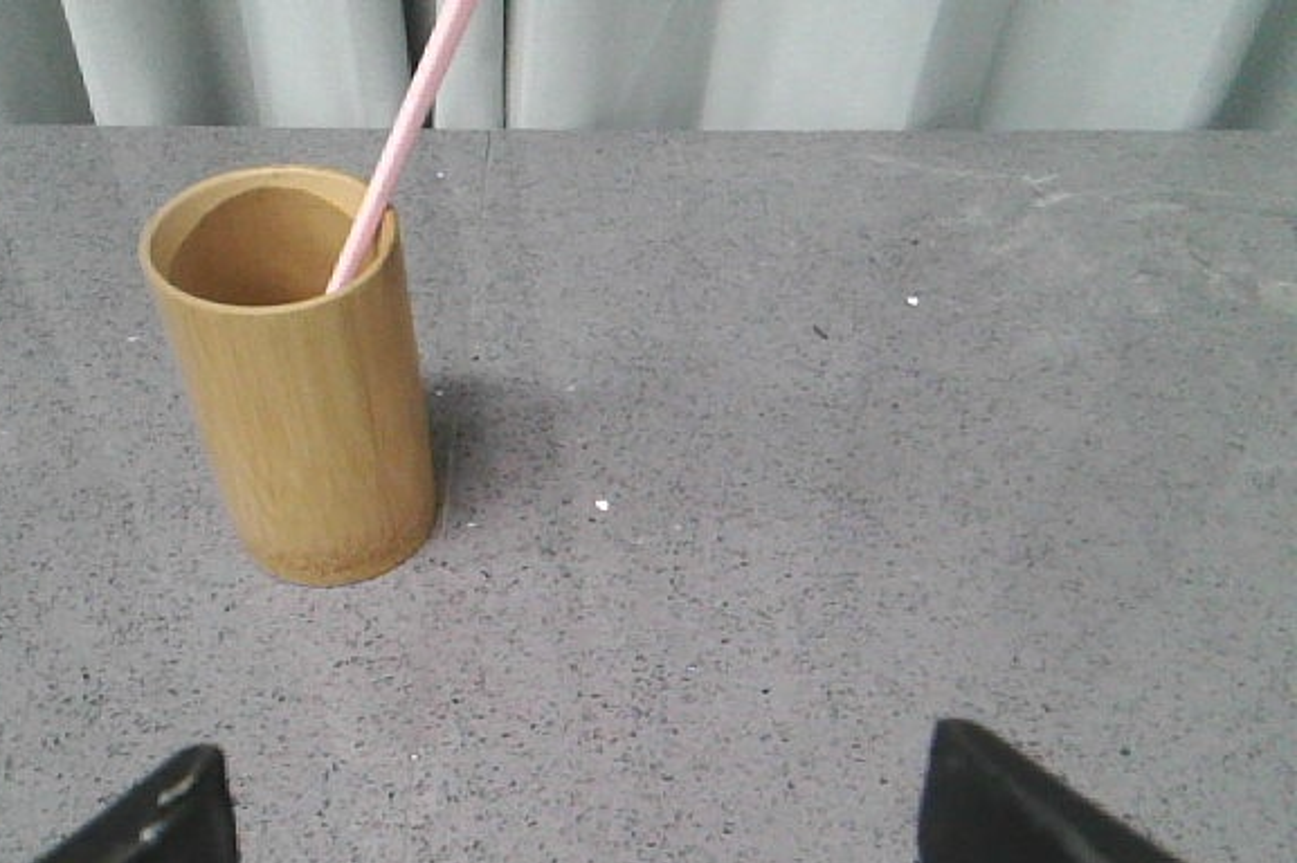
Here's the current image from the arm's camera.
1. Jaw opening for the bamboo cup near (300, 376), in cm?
7.2
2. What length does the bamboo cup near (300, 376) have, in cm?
14.5
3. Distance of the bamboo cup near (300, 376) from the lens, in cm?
33.2
